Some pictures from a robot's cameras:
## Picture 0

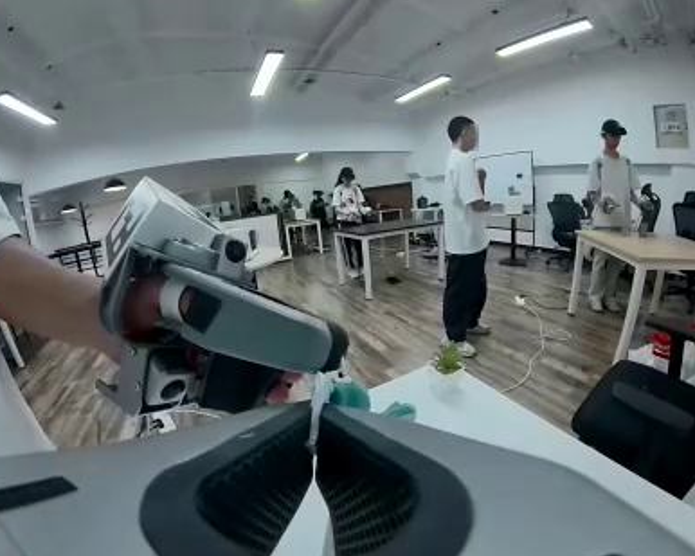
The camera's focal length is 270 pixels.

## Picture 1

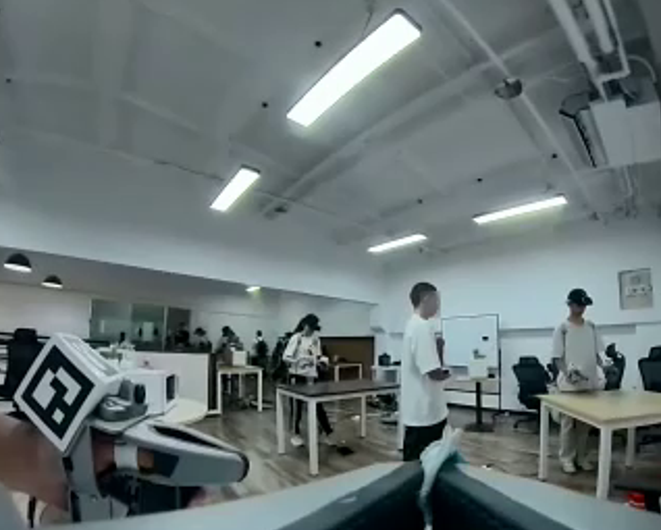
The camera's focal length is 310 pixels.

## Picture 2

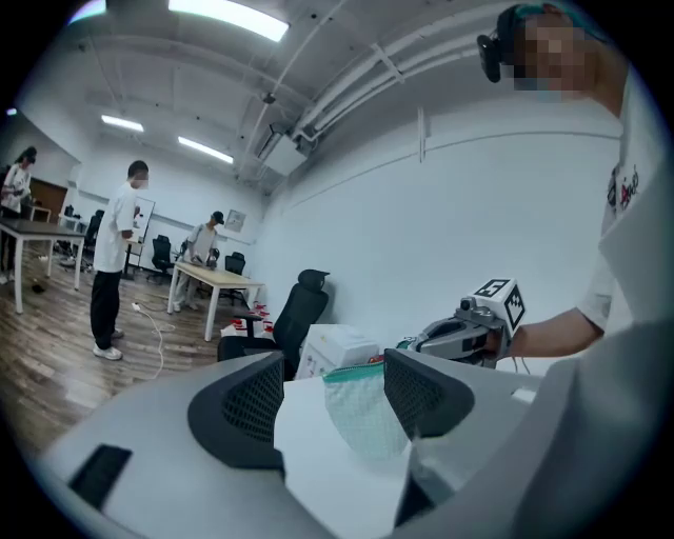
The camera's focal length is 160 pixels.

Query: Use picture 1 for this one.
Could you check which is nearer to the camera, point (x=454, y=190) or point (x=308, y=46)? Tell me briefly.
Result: From the camera's viewpoint, the closer of point (x=454, y=190) and point (x=308, y=46) is point (x=308, y=46).
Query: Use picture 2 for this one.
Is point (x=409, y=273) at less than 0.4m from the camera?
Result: no
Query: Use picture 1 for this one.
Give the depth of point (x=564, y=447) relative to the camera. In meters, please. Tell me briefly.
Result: From where the picture was taken, point (x=564, y=447) is about 2.02m away.
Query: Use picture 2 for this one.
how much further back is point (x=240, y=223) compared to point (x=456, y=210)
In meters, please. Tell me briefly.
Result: Depth-wise, point (x=240, y=223) exceeds point (x=456, y=210) by 3.23m.
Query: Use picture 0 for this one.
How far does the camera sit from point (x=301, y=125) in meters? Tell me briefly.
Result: The camera is separated from point (x=301, y=125) by 4.91m.
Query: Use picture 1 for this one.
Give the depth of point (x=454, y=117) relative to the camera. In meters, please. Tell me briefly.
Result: The estimated depth of point (x=454, y=117) from the camera is 2.98m.
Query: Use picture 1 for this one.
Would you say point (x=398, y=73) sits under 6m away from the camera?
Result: yes
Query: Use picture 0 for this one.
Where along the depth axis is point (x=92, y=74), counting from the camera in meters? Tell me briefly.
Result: The depth of point (x=92, y=74) is 2.57m.
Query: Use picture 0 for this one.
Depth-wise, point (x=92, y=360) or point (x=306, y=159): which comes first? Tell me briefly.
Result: Depth-wise, of point (x=92, y=360) and point (x=306, y=159), the nearer is point (x=92, y=360).
